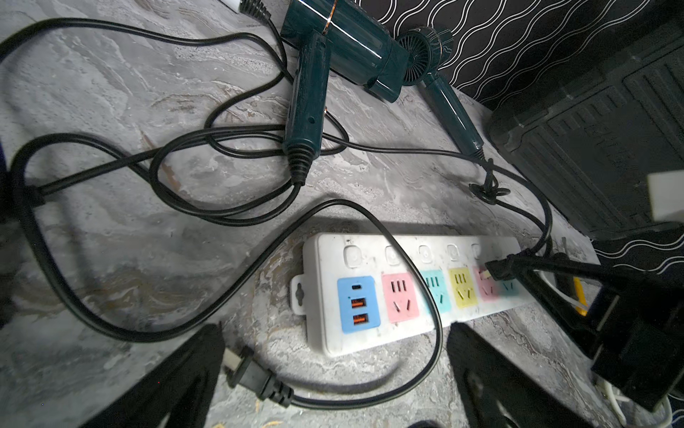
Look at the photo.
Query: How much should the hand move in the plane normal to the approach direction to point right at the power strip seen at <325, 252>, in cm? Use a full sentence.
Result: The sideways and vertical offset from the gripper's axis to the power strip seen at <325, 252> is 0.9 cm left and 2.2 cm down.
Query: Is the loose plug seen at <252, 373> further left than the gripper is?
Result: yes
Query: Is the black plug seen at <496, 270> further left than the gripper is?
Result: no
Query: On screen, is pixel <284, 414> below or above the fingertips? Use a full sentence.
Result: Pixel <284, 414> appears below the fingertips in the photo.
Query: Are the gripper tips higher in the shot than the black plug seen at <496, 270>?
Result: No.
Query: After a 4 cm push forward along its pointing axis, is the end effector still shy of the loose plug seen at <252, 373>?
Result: no
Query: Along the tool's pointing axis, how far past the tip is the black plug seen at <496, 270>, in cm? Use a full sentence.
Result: To be level with the black plug seen at <496, 270>, the gripper must still advance 12.9 cm.
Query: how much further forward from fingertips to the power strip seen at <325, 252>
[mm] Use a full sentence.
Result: For the fingertips to be even with the power strip seen at <325, 252>, the arm must advance 80 mm.
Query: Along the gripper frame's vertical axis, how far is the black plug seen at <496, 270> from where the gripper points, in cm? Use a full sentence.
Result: The up/down move of the end effector in its own frame that lines it up with the black plug seen at <496, 270> is 8.3 cm down.
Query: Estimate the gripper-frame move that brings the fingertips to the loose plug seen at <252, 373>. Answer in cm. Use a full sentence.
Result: The TCP reaches the loose plug seen at <252, 373> after a tool-frame translation of 4.8 cm left, 5.3 cm down and 1.7 cm forward.
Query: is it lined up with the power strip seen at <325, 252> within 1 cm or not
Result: no
